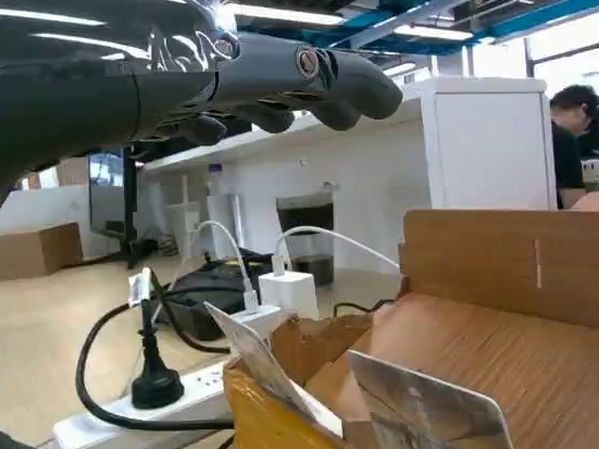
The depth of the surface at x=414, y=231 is 0.329 metres.
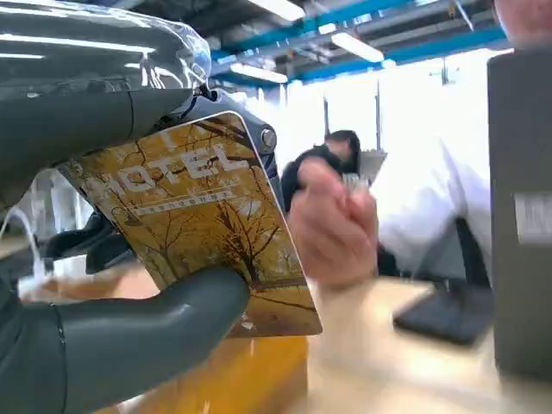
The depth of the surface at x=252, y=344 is 0.242 metres.
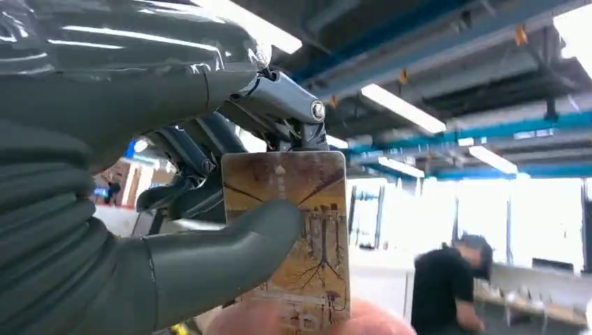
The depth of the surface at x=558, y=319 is 1.739 metres.
